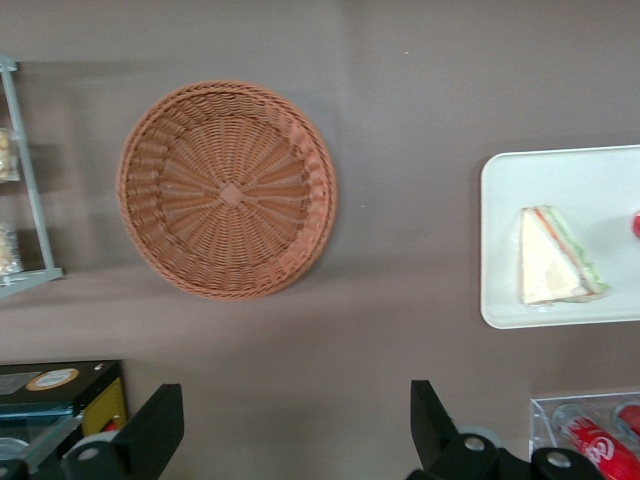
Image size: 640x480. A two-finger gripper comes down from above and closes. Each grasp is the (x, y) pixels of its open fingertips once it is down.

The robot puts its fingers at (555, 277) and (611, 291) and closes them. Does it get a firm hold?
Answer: Yes

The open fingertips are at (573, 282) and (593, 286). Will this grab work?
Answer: No

